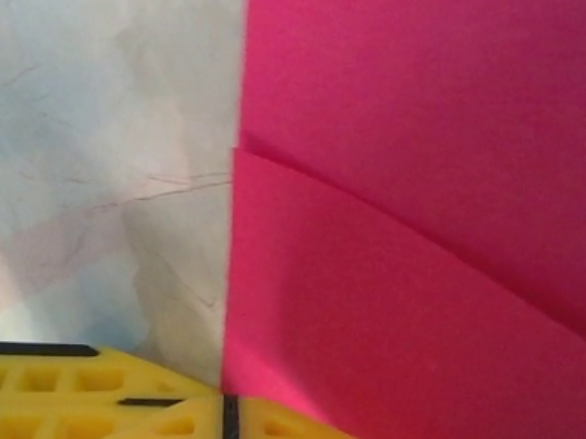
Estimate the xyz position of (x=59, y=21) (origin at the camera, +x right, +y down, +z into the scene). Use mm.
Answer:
(-45, -38, 108)

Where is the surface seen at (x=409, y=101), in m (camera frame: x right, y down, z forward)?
(0.013, -0.013, 0.068)

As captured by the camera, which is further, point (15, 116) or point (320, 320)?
point (15, 116)

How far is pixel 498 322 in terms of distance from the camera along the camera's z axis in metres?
0.071

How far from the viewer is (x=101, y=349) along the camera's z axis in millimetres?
133

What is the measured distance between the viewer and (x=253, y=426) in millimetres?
80

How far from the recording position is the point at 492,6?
5.9 cm

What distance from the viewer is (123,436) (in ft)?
0.247

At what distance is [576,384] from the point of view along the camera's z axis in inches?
2.68

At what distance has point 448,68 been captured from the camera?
0.209 feet

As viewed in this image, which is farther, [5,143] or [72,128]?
[5,143]

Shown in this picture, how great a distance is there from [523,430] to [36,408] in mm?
83

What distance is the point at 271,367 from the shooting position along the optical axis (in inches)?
4.14

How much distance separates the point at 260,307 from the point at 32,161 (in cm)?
7.7

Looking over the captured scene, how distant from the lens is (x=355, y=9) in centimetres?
6.8

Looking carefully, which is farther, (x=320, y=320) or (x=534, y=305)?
(x=320, y=320)

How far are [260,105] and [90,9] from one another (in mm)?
41

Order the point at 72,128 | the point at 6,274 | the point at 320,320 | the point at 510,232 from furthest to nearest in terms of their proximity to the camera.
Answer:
the point at 6,274 → the point at 72,128 → the point at 320,320 → the point at 510,232

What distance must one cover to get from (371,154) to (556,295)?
2.6 cm

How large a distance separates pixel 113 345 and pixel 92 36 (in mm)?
81

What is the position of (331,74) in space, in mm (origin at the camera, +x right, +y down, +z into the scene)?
(5, -18, 74)

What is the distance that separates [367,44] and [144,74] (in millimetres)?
45

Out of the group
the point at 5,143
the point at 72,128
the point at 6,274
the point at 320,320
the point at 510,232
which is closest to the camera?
the point at 510,232
